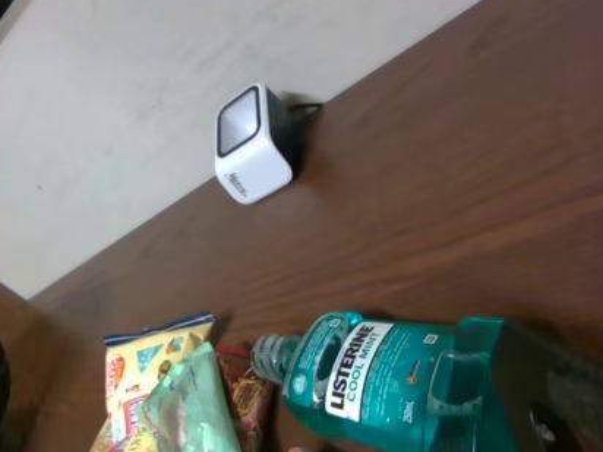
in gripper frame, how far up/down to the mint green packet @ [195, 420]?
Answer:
The TCP, moving up or down in gripper coordinates to center on the mint green packet @ [195, 420], needs to go 182 millimeters down.
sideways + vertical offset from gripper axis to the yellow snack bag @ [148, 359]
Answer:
To center the yellow snack bag @ [148, 359] on the tool axis, the gripper moves 83 millimeters to the left and 228 millimeters down.
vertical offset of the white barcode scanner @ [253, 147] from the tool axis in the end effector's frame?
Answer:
In the gripper's own frame, the vertical correction needed to align with the white barcode scanner @ [253, 147] is 94 millimeters down.
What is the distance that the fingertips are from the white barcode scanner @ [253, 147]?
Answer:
About 437 millimeters straight-line.
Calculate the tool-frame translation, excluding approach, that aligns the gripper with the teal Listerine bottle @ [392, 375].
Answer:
The gripper should go 73 millimeters to the right and 104 millimeters down.
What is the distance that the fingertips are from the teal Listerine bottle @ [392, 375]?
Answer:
About 164 millimeters straight-line.
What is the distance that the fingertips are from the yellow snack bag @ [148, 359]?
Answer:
About 345 millimeters straight-line.
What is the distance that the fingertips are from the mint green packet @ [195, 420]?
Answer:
About 233 millimeters straight-line.
